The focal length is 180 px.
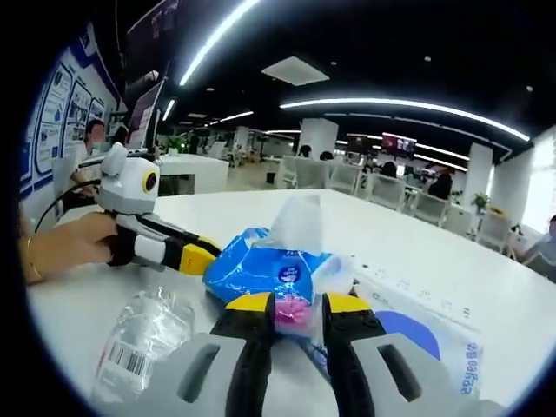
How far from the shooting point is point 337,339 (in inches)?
2.40

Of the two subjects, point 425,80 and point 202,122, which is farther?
point 202,122

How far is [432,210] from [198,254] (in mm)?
2670

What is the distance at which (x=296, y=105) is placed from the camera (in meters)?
4.446

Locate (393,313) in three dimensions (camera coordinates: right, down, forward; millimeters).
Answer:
(107, 113, 162)

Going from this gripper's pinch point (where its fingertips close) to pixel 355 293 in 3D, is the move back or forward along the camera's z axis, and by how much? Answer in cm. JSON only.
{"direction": "forward", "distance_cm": 7.0}

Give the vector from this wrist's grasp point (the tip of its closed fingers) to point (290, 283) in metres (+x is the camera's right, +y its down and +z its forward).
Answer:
(-0.016, -0.002, 0.002)

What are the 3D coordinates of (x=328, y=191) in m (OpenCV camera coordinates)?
(0.165, -0.103, 0.933)

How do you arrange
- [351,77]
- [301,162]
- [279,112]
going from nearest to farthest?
[301,162] < [351,77] < [279,112]

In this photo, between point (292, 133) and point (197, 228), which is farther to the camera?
point (292, 133)

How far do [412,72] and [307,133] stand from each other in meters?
3.026

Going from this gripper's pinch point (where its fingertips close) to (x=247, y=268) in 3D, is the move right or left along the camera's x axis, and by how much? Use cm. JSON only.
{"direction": "left", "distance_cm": 5.4}

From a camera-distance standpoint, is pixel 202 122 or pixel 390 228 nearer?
pixel 390 228

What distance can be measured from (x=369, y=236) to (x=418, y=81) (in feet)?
11.509

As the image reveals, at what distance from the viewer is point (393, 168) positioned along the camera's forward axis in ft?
7.114

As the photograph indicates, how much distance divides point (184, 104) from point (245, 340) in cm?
655.5

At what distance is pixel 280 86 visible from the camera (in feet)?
12.550

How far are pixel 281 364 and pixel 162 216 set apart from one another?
380 mm

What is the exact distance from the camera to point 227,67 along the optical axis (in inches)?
110.90

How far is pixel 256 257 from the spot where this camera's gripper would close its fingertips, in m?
0.058

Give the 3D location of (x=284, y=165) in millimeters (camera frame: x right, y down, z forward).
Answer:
(-263, -1019, 3995)

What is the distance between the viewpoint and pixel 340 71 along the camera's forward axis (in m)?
2.718

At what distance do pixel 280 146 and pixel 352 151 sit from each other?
205.7cm

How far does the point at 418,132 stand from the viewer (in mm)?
4003

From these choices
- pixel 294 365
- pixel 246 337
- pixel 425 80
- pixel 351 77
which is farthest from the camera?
pixel 351 77

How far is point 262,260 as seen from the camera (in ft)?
0.509

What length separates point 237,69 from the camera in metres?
2.938
